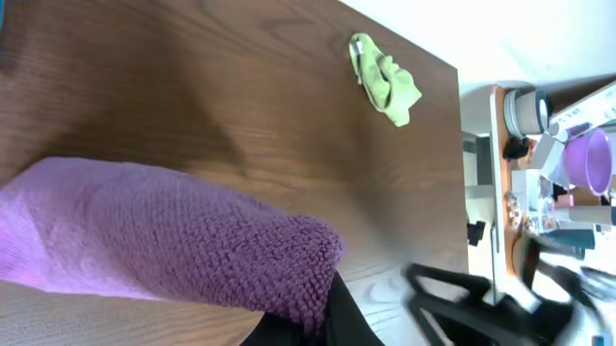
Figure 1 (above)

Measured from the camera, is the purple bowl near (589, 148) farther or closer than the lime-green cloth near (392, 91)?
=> farther
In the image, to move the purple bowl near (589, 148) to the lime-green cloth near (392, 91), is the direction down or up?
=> up
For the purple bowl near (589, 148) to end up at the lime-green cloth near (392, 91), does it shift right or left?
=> left
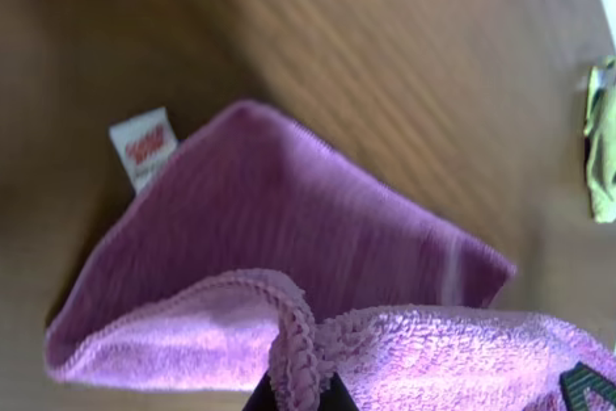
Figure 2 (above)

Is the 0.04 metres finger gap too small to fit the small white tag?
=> no
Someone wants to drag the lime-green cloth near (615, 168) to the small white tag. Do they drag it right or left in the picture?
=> left
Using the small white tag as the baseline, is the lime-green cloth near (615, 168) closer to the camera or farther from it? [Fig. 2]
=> farther
